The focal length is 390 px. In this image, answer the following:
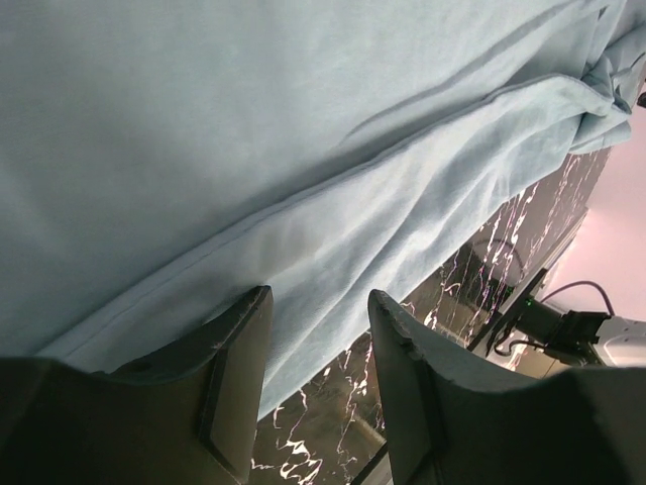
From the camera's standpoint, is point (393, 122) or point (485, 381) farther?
point (393, 122)

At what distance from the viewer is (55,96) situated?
0.079 m

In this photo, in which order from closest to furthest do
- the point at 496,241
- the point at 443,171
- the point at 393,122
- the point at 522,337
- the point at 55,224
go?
the point at 55,224, the point at 393,122, the point at 443,171, the point at 496,241, the point at 522,337

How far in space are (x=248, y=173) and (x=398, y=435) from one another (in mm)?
86

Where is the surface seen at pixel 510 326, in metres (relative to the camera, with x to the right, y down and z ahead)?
(0.317, 0.137, 0.667)

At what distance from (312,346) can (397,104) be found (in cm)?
11.3

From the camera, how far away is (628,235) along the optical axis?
803 mm

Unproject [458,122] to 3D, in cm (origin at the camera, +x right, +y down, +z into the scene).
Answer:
(6.5, -6.0, 19.0)

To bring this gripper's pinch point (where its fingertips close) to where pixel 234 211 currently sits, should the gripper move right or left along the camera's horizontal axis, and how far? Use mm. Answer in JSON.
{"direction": "left", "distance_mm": 27}

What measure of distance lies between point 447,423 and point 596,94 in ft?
0.944

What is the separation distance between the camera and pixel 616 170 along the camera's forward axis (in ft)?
2.443

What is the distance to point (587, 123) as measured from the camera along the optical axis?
12.35 inches

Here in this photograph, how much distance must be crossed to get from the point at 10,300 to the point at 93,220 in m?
0.026

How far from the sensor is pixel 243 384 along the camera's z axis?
0.103 m

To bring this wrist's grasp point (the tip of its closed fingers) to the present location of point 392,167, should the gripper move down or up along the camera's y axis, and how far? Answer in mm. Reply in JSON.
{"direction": "up", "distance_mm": 52}

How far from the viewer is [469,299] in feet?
1.404

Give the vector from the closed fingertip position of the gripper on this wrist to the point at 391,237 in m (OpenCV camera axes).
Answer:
(0.034, -0.023, 0.040)

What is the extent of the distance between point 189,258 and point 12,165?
0.164 ft

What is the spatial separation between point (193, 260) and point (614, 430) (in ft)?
0.358

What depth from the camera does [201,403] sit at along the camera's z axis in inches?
2.74

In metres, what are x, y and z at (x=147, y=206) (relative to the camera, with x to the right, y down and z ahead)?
(-0.047, -0.011, 0.105)

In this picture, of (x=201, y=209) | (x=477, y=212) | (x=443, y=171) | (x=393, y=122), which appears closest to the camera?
(x=201, y=209)

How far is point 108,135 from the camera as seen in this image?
0.090 metres

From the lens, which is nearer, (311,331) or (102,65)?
(102,65)

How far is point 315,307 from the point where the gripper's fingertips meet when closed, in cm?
2.3

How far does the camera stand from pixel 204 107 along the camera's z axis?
0.339 ft

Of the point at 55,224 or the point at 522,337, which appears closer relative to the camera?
the point at 55,224
